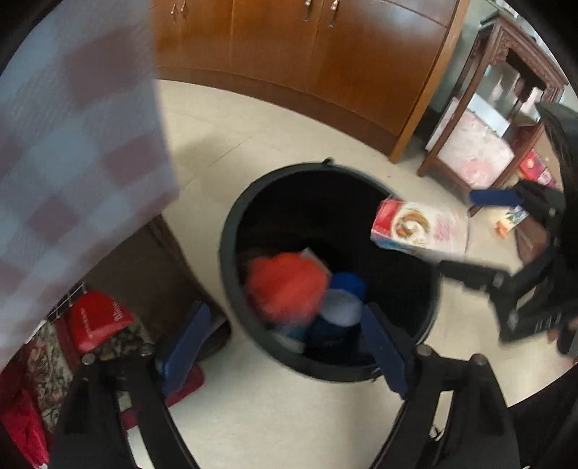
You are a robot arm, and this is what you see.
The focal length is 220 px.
1. Guess how far pixel 303,248 is from the lens. No need to be exact.
394 mm.
2. Which one is less deep in the scene, pixel 196,424 or pixel 161,366?
Pixel 161,366.
3. Work out how far pixel 337,80 is from the camera's viewpoint. No need to be exact.
575 mm.
4. Estimate, in the real 3D scene, the distance from pixel 303,248 to pixel 196,424. No need to be exact.
390 mm.
